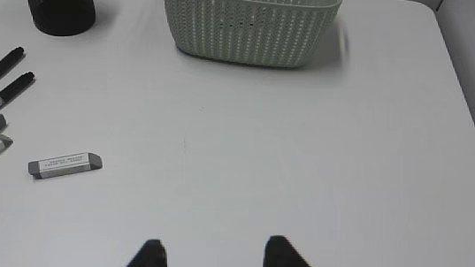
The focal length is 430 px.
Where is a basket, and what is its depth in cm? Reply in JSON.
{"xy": [251, 20], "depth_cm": 44.9}
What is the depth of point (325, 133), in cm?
44.7
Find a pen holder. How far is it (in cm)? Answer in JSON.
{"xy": [60, 7], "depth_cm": 49.3}
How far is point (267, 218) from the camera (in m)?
0.377
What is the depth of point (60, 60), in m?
0.485
